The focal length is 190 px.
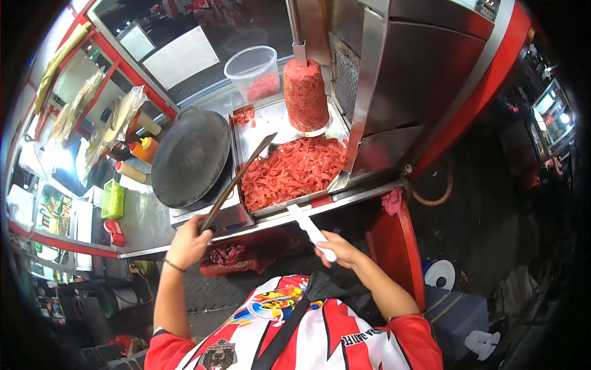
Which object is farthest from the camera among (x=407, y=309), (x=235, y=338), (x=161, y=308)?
(x=407, y=309)

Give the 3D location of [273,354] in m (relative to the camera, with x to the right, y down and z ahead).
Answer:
(-0.027, 0.230, 0.183)

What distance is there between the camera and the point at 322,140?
0.56 metres

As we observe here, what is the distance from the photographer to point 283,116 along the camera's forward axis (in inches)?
25.40

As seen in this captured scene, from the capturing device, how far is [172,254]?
11.65 inches

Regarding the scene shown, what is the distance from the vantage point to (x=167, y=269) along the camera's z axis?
0.28 m

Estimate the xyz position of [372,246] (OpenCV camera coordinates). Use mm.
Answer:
(501, 379, 1094)

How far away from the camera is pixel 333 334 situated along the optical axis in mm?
224

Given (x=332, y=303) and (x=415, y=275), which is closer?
(x=332, y=303)

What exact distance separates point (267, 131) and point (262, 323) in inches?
22.69

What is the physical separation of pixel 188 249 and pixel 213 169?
253 mm

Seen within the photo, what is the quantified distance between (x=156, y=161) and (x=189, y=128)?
17.6 cm

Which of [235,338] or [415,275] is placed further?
[415,275]

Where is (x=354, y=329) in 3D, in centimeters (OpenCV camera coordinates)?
(10.1, 23.4, 23.5)

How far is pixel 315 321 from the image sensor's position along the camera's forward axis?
26.9 cm

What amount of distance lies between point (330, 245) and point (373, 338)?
27.9 centimetres

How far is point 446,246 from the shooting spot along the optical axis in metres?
1.37

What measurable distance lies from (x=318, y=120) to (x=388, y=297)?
0.48m

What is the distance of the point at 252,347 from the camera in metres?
0.20

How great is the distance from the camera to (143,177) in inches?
30.15

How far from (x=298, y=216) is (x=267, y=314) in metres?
0.29

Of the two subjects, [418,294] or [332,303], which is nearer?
[332,303]

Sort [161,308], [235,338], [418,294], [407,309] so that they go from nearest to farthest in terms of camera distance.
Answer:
[235,338], [161,308], [407,309], [418,294]
